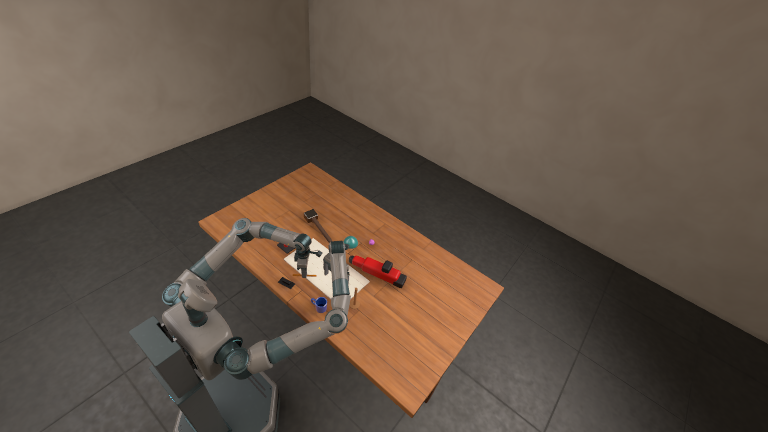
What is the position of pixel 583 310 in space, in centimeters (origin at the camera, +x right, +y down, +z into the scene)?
(179.6, 85.1, 328.5)

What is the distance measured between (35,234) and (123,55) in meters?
1.79

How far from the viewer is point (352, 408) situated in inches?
97.68

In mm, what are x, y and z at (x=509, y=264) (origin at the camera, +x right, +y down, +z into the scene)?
(1231, 476, 3580)

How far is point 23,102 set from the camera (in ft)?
10.01

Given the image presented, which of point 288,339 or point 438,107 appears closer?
point 288,339

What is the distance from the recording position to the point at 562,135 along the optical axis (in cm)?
350.0

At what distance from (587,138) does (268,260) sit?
299.1cm

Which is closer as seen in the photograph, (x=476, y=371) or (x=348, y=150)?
(x=476, y=371)

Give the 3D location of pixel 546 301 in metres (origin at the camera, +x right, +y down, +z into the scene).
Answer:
(1.474, 0.775, 3.310)

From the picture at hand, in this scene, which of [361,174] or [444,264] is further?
[361,174]

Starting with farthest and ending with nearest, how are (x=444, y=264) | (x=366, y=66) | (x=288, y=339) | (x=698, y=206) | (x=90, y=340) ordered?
(x=366, y=66), (x=698, y=206), (x=90, y=340), (x=444, y=264), (x=288, y=339)

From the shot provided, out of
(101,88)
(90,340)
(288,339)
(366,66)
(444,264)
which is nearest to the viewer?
(288,339)

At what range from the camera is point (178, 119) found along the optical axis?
4.16 m

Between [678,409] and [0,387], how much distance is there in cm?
468.8

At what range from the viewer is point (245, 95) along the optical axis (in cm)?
468.7

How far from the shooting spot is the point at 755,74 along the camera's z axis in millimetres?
2490

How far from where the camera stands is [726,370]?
3.01m

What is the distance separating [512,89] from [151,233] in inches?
145.14

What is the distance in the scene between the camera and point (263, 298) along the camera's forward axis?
3.00m

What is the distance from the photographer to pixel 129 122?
12.375ft

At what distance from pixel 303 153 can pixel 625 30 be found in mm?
3384

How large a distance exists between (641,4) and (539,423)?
3.11 meters
